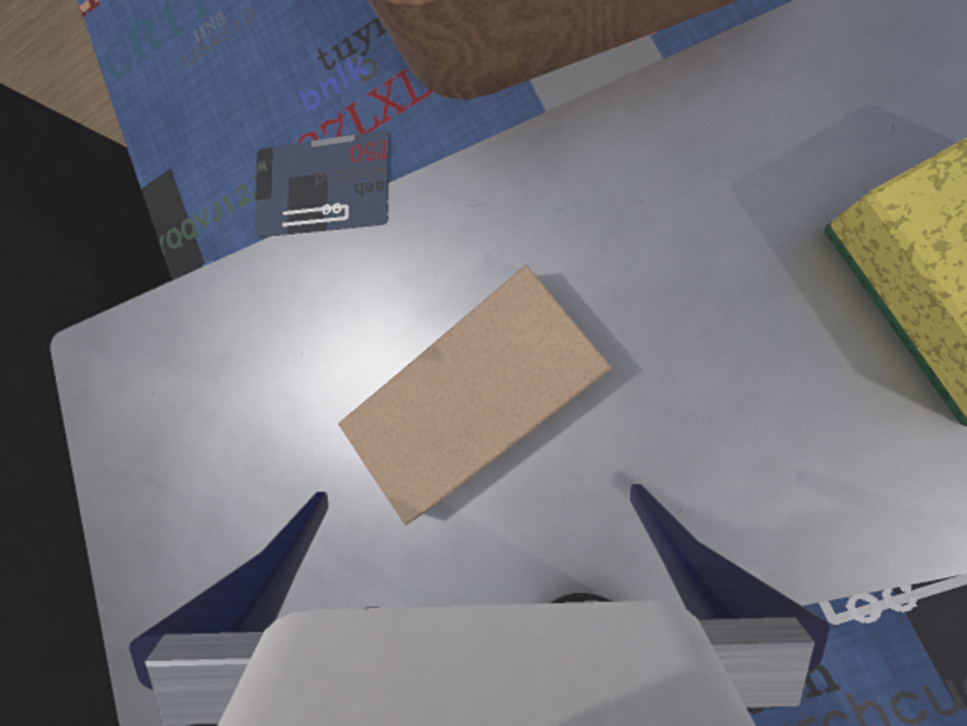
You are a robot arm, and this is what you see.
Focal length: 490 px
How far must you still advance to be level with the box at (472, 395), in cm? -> 9.7 cm
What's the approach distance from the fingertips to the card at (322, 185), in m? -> 0.186 m
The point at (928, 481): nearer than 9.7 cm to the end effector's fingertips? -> No
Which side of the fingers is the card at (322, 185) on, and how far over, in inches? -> 3.5 in to the left
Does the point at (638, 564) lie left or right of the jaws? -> Right
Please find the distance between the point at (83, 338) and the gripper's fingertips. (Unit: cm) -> 32.7 cm
